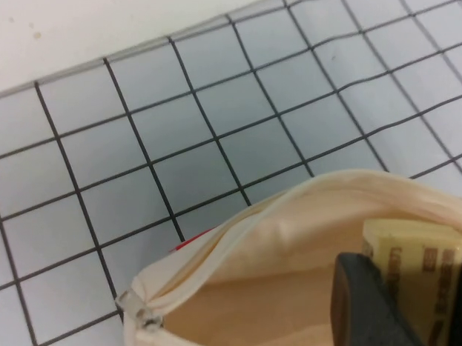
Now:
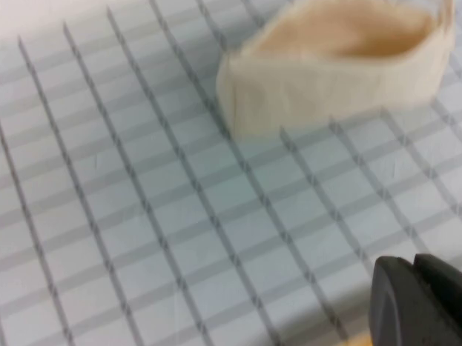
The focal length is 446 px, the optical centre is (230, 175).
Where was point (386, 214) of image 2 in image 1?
out of view
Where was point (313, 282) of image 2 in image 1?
out of view
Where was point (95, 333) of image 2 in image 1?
out of view
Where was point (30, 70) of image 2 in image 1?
out of view
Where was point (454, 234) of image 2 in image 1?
out of view
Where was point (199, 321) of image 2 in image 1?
out of view
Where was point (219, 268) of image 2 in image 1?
out of view
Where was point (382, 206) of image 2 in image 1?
out of view
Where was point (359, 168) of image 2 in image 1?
out of view
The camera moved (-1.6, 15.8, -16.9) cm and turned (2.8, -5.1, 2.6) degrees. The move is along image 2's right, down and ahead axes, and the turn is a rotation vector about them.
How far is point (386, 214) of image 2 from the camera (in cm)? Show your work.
Same point in image 1: out of view, so can't triangulate
Estimated depth ≈ 39.4 cm
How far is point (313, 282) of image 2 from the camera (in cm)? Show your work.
Same point in image 1: out of view, so can't triangulate
Estimated depth ≈ 37.2 cm
